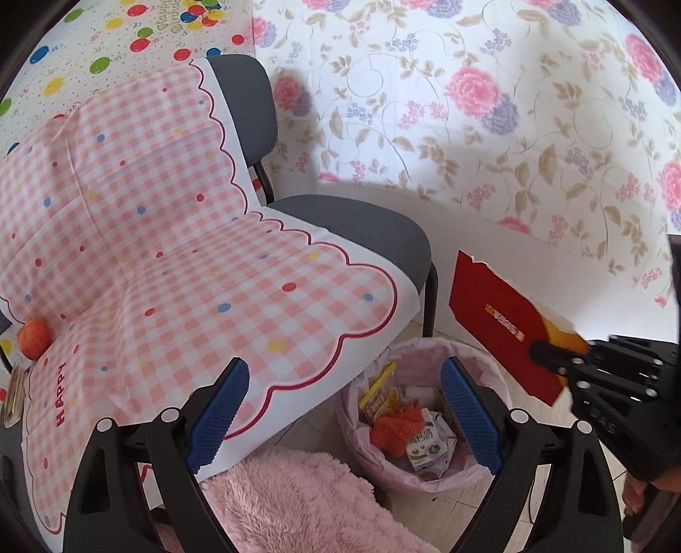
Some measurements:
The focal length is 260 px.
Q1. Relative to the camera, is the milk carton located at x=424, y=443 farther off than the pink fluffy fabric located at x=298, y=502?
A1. yes

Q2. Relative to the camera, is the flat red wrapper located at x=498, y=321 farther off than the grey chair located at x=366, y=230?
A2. no

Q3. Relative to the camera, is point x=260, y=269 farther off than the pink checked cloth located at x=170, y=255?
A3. no

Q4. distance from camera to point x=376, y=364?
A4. 41.6 cm

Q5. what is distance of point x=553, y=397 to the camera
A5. 14.1 cm

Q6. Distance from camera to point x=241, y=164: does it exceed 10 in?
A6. yes

